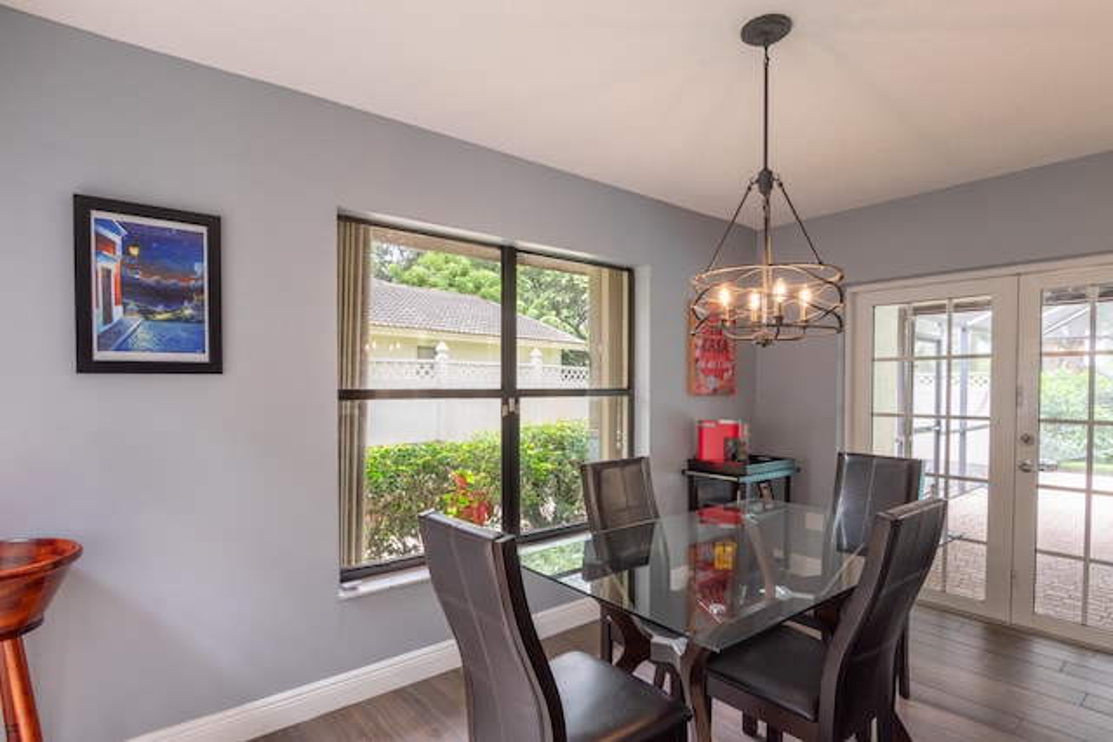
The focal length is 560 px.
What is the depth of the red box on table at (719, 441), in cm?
358.2
